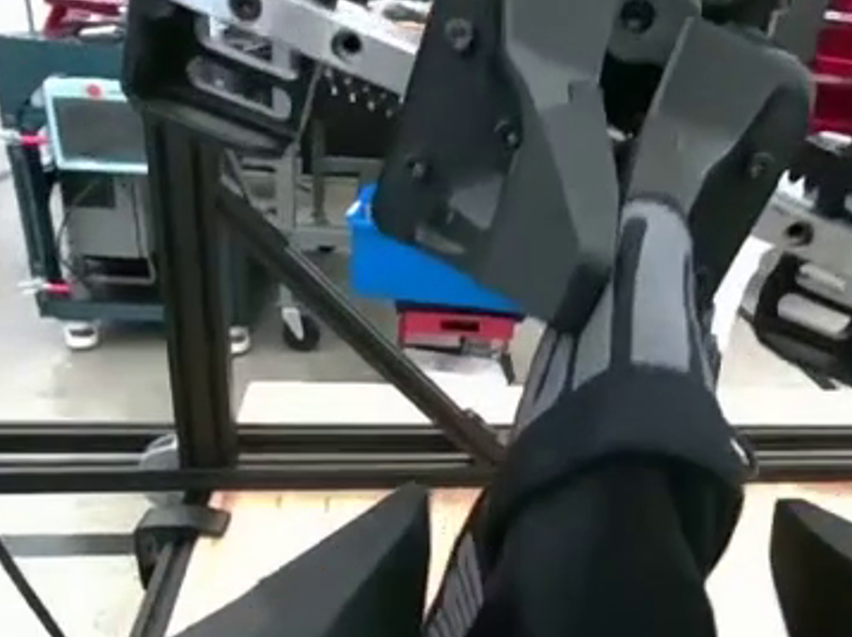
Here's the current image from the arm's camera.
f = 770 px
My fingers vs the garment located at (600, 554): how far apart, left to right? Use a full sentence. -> For the fingers to line up with the garment located at (600, 554), the hand should shift 3 millimeters left.
